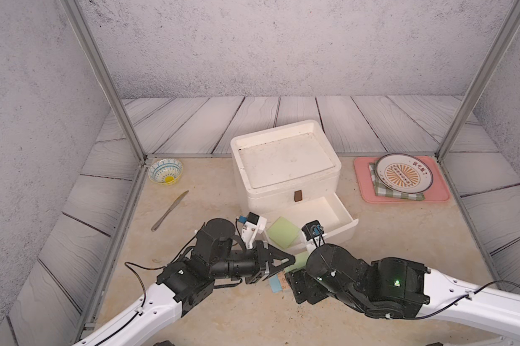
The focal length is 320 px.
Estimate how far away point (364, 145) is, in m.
1.250
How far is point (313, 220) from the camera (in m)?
0.623
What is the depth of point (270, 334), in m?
0.817
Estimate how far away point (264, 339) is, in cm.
81.0
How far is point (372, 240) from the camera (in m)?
1.012
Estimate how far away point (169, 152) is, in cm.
127.5
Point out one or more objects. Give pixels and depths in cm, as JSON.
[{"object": "pink tray", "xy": [438, 191], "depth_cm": 111.2}, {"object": "green checkered cloth", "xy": [380, 190], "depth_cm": 110.4}, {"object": "orange patterned plate", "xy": [406, 173], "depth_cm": 116.0}, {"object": "yellow blue patterned bowl", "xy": [164, 171], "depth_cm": 117.0}]
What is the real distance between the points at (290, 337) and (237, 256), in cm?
32.6
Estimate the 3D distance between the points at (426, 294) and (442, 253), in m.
0.605
